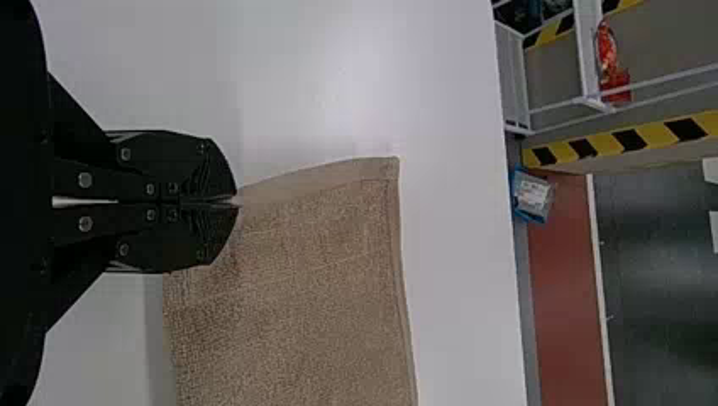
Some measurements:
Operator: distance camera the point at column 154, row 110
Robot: Approximately 0.201 meters
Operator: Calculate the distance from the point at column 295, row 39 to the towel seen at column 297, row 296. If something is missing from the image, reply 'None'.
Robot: Approximately 0.177 meters
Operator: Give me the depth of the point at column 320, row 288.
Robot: Approximately 0.238 meters
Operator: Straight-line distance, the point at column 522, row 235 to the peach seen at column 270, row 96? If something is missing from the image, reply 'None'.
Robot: None
